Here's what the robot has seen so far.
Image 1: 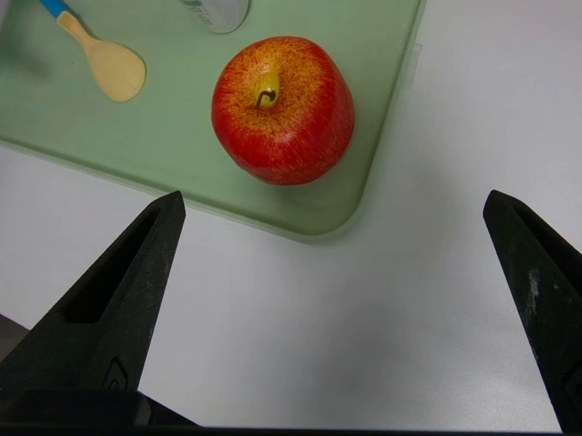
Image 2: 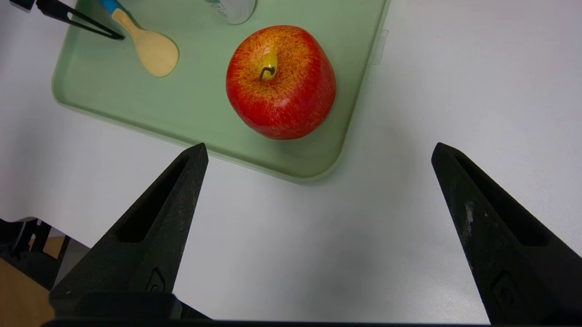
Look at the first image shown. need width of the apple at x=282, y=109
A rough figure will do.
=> Something like 3 in.
